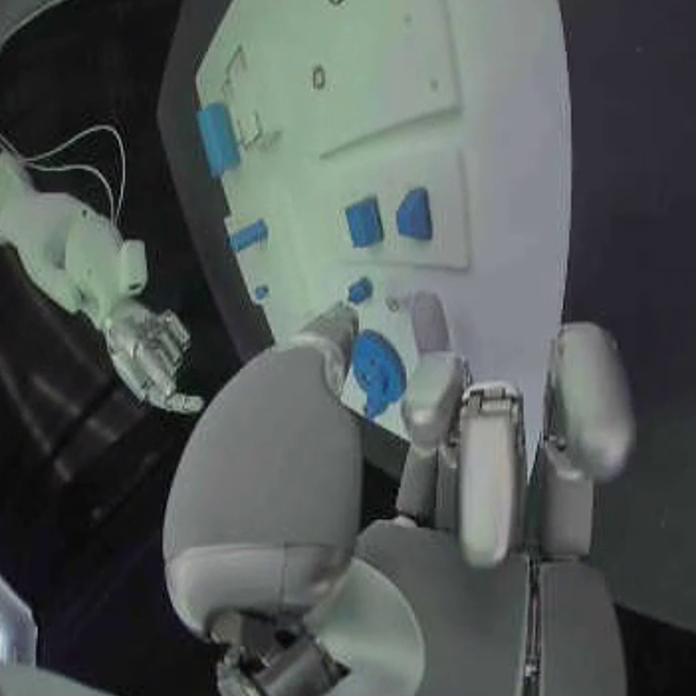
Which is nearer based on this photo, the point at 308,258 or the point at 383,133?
the point at 383,133

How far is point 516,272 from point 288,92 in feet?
0.630

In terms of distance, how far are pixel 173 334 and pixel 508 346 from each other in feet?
1.196

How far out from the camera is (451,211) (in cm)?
12.6

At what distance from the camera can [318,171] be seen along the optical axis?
18.9 cm

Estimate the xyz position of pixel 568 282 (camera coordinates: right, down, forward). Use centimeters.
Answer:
(10.9, -2.9, 10.2)

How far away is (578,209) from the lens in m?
0.085

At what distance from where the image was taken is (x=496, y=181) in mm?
107

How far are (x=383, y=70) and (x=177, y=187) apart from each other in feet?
2.056

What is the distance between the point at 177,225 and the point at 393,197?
0.648m

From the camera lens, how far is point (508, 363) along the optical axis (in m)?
0.144

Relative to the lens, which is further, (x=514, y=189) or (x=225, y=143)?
(x=225, y=143)

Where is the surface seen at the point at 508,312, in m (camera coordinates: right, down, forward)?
(0.089, -0.017, 0.131)

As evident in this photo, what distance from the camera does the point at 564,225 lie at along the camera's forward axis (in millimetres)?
92

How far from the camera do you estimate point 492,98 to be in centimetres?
9.1

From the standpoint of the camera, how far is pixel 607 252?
0.081 meters

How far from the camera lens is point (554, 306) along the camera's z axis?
4.34 inches

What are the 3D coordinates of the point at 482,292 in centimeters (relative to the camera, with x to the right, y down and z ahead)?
(7.6, -2.7, 13.8)

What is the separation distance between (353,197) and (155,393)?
0.279 meters

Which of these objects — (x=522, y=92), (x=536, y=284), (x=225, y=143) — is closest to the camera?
(x=522, y=92)

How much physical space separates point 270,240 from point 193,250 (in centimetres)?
48.9

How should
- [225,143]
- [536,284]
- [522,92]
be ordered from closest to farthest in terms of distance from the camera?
1. [522,92]
2. [536,284]
3. [225,143]

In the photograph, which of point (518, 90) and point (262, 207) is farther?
point (262, 207)
